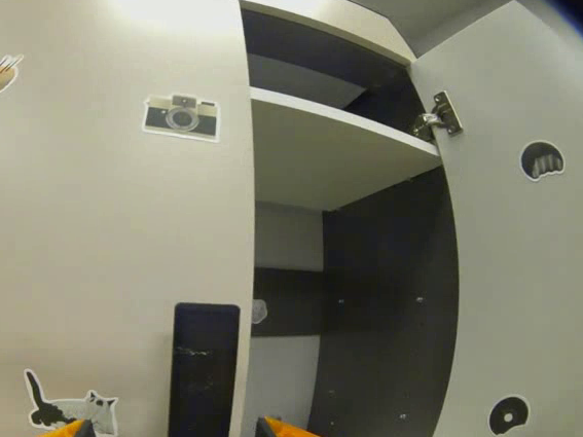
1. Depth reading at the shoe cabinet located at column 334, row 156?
about 0.357 m
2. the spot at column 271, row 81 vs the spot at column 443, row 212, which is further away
the spot at column 271, row 81
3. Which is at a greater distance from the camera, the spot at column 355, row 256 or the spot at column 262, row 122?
the spot at column 355, row 256
